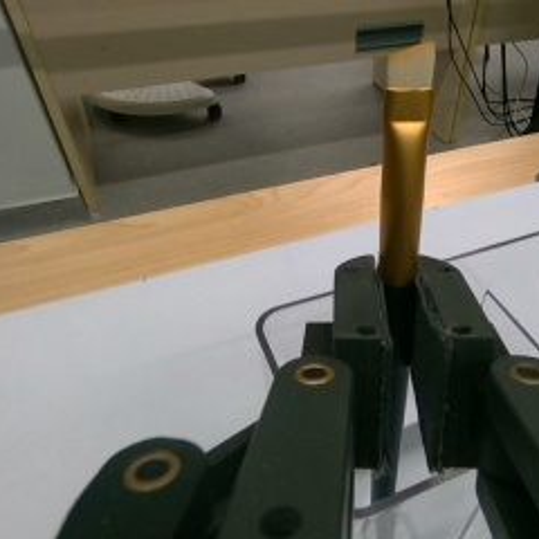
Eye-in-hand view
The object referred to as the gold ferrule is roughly 3.9 centimeters long.
